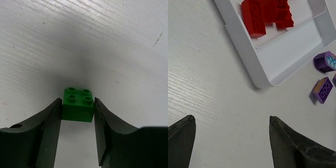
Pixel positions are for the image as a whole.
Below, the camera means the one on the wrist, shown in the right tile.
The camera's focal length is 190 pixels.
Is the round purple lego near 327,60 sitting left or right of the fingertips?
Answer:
right
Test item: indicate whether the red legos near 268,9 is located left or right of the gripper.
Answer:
right
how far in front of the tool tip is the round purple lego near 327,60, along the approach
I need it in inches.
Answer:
10.8
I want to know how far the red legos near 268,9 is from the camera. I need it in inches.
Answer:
14.0
